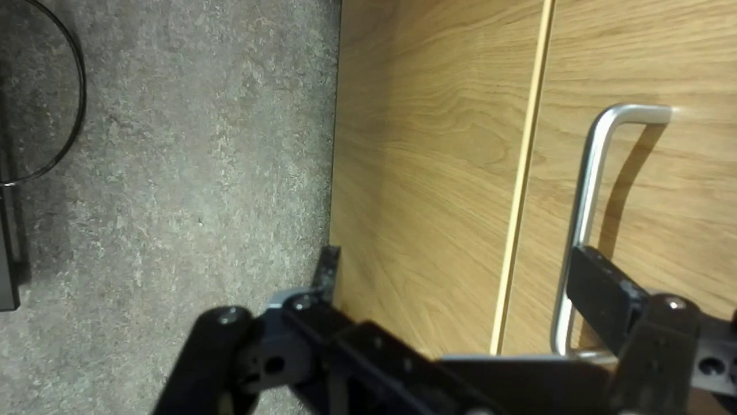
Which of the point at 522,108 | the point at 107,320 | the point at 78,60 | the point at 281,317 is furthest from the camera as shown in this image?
the point at 107,320

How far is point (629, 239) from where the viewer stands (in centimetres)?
18.0

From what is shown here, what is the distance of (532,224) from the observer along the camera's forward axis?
0.24m

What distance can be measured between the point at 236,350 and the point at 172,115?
0.81 meters

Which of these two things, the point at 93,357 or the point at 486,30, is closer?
the point at 486,30

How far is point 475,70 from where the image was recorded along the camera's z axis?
0.30m

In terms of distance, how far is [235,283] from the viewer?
90.5 cm

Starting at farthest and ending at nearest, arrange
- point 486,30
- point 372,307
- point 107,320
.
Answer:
1. point 107,320
2. point 372,307
3. point 486,30

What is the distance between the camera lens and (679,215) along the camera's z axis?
15.9 cm

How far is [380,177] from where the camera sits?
0.50 metres

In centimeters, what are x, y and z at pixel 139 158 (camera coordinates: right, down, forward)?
(-43.8, -9.4, 80.2)

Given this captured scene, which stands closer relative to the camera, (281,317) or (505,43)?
(281,317)

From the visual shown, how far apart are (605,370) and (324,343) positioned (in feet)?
0.20

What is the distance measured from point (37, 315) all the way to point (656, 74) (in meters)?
1.03

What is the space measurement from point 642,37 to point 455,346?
228 millimetres

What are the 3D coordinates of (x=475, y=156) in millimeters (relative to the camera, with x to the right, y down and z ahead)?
(73, -36, 293)

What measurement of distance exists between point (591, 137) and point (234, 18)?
77.8 cm

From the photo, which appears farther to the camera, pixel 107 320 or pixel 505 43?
pixel 107 320

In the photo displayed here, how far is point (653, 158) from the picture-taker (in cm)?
17.0

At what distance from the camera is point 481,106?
290 millimetres

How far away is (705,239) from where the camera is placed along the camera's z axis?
15.1cm

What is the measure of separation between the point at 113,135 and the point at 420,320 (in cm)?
69.8

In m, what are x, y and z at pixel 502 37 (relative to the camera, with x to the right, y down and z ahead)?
(0.084, -0.108, 0.267)
